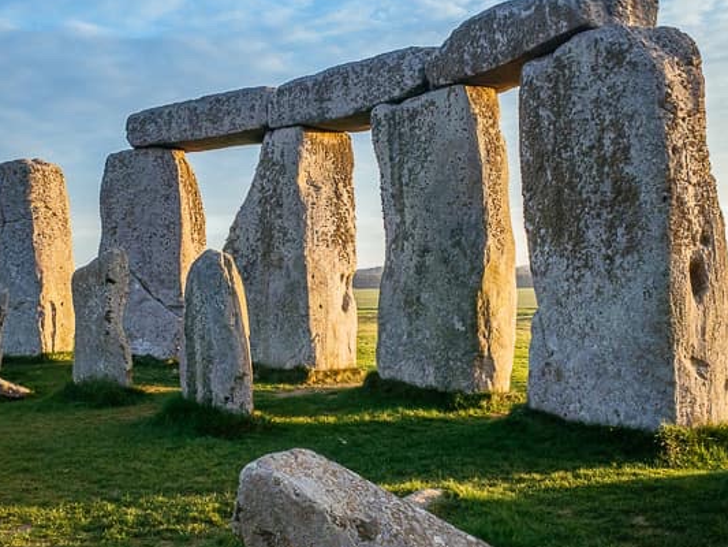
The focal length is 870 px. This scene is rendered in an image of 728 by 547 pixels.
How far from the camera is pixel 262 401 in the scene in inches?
433

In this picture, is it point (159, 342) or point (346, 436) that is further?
point (159, 342)

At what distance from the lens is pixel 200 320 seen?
9089 millimetres

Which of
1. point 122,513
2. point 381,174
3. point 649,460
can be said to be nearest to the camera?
point 122,513

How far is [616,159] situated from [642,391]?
2.04 m

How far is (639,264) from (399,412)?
3.46 meters

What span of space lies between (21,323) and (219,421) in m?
9.31

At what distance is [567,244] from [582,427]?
5.60 ft

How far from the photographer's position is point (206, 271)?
914 cm

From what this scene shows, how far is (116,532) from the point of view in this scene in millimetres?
5651

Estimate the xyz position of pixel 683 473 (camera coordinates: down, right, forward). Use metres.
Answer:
(1.55, 2.47, 6.94)

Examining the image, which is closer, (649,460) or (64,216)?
(649,460)

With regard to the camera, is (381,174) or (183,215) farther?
(183,215)

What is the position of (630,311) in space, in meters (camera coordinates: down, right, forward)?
(0.33, 2.32, 7.75)

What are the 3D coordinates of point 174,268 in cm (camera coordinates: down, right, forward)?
(-9, -341, 1554)

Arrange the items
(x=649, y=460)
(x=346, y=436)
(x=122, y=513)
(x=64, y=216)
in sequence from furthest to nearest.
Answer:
(x=64, y=216)
(x=346, y=436)
(x=649, y=460)
(x=122, y=513)

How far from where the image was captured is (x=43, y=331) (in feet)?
54.4

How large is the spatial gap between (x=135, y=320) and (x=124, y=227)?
1.72m

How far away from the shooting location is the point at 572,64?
329 inches

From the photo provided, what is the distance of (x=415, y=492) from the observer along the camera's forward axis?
614cm

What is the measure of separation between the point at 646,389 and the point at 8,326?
42.3 feet

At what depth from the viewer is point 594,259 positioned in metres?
8.09

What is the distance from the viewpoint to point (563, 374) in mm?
8404
